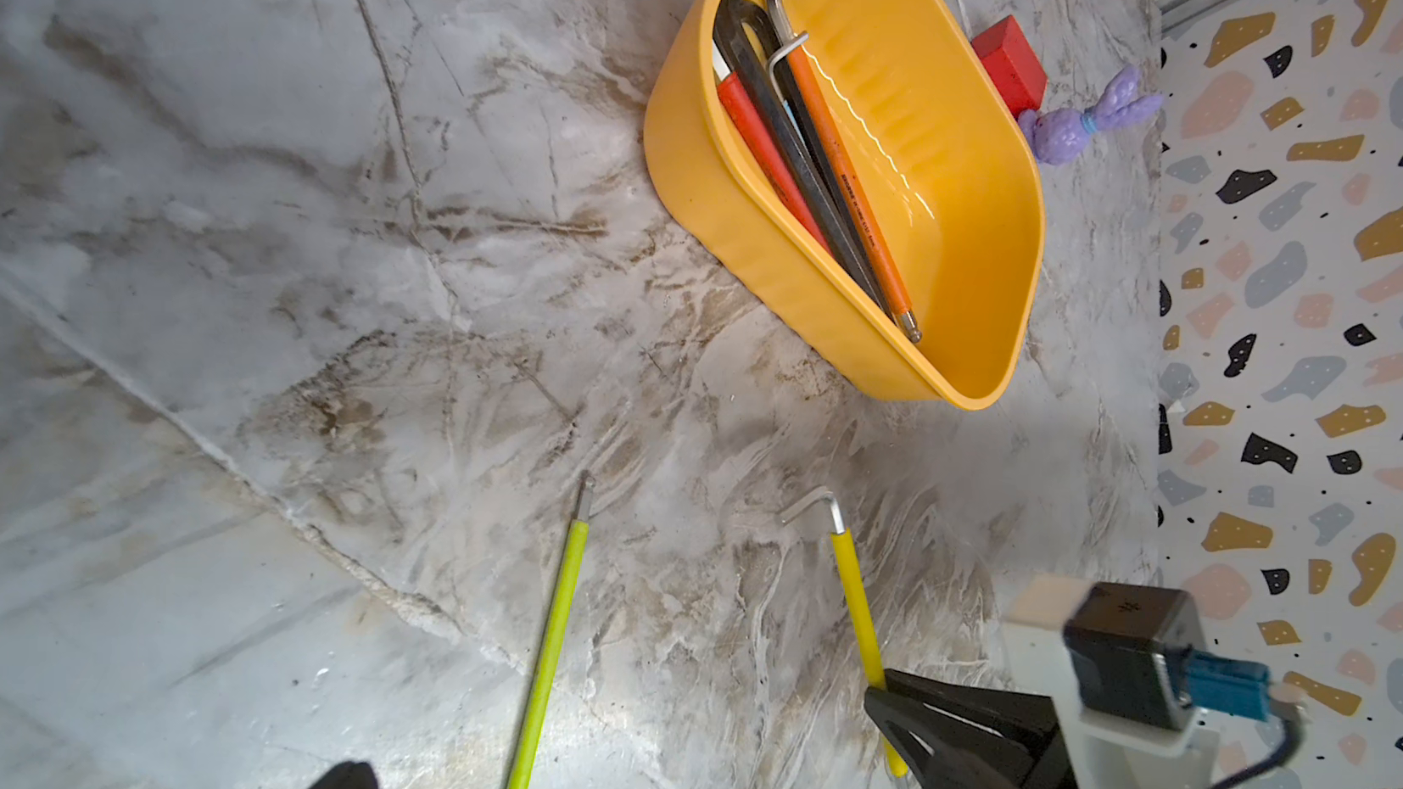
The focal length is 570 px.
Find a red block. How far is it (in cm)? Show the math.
Pixel: (1011, 62)
Edges: (990, 27), (1037, 109)
Apparent size = √((1037 − 990)² + (109 − 27)²) = 95 px
Physical size ≈ 6.2 cm
Depth = focal length × physical size / apparent size = 570 × 6.2 / 95 = 37.2 cm
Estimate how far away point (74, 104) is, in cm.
16.8
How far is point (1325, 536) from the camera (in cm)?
55.4
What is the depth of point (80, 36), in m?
0.169
